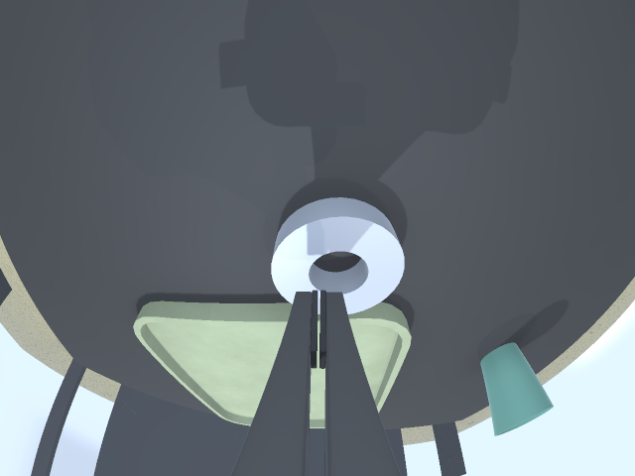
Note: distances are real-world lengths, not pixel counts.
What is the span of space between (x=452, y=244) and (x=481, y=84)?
97 mm

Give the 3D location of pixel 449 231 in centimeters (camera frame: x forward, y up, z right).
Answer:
(14.6, 0.4, 8.0)

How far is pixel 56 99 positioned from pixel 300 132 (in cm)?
15.7

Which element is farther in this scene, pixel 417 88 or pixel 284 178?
pixel 284 178

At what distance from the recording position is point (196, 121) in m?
0.107

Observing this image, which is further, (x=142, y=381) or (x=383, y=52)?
(x=142, y=381)

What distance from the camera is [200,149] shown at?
0.380 feet

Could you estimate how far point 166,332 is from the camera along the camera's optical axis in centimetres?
20.6

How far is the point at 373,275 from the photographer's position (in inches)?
5.48

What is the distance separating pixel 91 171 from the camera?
0.117m

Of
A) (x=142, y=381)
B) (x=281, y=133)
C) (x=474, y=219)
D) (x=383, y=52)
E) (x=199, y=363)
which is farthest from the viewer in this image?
(x=142, y=381)

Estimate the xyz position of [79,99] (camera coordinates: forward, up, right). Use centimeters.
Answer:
(9.0, 7.8, -13.4)

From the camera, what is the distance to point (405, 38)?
0.283 feet

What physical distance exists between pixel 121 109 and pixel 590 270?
42.5 centimetres

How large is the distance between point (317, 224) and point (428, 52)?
0.096 m

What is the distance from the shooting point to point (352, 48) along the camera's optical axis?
0.090m

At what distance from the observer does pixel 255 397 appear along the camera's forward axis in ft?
0.959
